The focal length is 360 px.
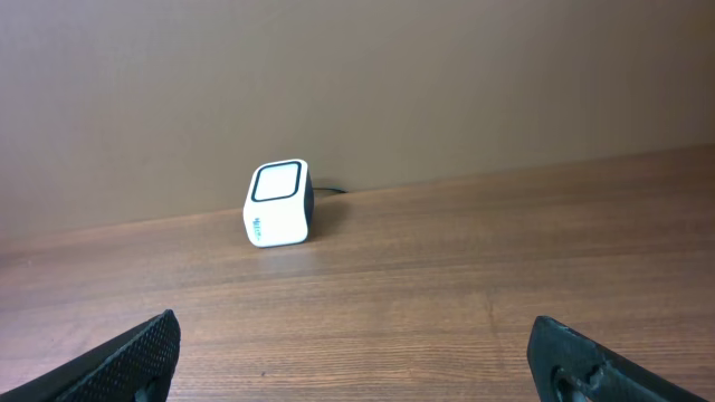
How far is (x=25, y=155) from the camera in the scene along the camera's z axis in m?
0.670

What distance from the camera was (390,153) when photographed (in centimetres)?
61.3

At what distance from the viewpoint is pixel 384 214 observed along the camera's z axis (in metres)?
0.550

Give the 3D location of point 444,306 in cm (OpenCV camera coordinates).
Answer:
(8.9, 10.5, 35.7)

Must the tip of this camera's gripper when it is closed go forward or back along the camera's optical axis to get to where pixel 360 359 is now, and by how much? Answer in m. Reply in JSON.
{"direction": "forward", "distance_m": 0.223}

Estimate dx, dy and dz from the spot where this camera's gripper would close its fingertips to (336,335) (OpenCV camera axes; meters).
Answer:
(-0.016, 0.096, 0.252)

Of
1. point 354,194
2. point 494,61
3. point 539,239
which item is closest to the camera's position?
point 539,239

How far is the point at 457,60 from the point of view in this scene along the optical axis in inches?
21.21

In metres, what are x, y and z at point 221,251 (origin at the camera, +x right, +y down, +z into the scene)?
(-0.198, 0.078, 0.540)

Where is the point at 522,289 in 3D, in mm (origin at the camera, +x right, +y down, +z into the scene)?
(166, 89, 357)

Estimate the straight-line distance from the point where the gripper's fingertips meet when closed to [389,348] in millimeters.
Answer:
249

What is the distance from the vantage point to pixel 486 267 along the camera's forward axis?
397 millimetres

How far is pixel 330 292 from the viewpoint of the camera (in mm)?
409

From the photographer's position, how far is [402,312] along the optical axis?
36.1cm

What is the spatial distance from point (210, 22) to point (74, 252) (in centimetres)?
46.8

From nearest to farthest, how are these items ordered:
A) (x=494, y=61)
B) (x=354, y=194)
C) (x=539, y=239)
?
(x=539, y=239)
(x=494, y=61)
(x=354, y=194)

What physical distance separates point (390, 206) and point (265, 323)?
0.273m

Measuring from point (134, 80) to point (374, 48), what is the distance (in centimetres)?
39.6

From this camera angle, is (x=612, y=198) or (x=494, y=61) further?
(x=494, y=61)

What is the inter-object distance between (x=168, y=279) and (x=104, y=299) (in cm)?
8.3

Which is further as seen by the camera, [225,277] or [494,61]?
[494,61]

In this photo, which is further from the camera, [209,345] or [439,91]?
[439,91]

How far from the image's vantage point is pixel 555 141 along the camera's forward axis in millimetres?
581

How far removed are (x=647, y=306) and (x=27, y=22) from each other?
88.5 centimetres

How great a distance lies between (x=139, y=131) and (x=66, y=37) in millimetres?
170

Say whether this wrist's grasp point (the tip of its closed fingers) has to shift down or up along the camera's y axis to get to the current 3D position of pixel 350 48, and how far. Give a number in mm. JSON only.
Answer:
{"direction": "up", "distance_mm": 262}

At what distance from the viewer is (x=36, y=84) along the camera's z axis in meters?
0.607
